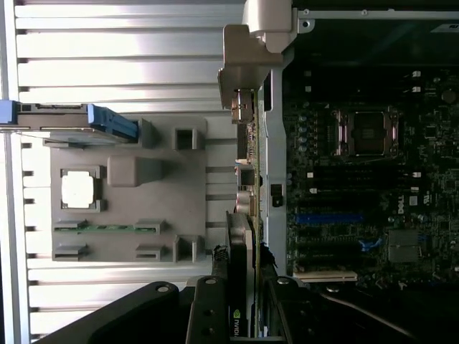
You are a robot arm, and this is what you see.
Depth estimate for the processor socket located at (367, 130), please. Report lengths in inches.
15.2 inches

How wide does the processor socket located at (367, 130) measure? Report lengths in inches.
3.3 inches

